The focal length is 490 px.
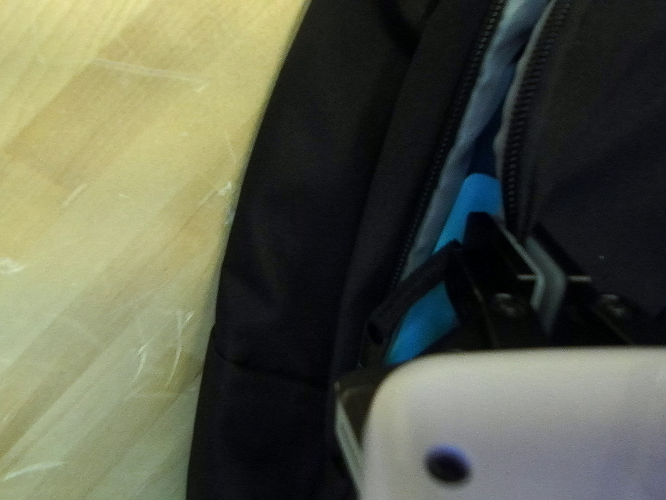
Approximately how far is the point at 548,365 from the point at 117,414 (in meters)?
0.204

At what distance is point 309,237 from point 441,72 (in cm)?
8.3

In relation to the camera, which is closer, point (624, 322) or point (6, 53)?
point (624, 322)

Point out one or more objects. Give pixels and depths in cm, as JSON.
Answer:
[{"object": "lunch box", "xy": [426, 327], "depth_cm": 16.2}]

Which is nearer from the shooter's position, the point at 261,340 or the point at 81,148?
the point at 81,148

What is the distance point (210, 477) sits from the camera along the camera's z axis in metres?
0.242

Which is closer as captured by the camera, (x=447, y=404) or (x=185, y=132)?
(x=447, y=404)

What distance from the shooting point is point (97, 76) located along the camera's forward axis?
0.504 feet

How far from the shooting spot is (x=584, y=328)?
125 millimetres

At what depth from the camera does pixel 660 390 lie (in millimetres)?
82

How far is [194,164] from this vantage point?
190mm

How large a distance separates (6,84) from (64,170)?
0.031 m

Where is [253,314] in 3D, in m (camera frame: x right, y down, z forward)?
(-0.035, 0.028, 0.214)

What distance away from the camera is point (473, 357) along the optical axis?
0.306ft

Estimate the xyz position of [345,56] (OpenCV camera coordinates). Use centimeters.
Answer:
(0.5, -7.5, 18.8)

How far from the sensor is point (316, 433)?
0.228 meters

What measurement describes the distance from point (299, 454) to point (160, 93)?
17.1cm

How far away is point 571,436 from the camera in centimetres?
7.2
